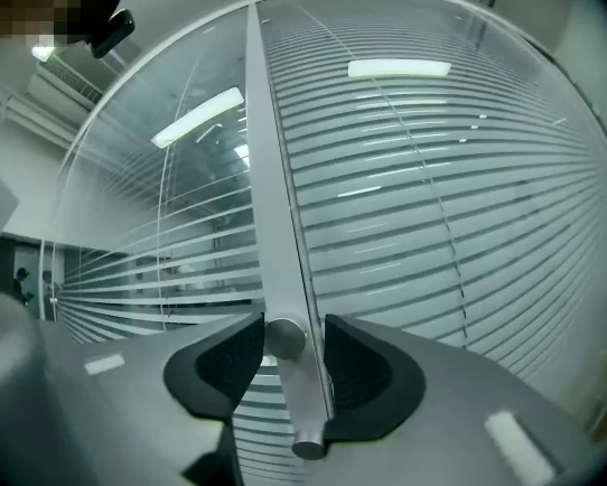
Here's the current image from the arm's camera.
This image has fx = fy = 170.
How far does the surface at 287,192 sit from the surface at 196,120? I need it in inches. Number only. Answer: 10
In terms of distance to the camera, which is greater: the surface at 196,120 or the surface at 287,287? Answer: surface at 196,120
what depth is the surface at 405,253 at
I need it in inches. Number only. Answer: 6
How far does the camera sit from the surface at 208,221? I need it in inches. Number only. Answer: 8
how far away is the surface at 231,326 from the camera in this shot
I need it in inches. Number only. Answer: 3
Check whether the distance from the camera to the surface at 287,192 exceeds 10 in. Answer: No
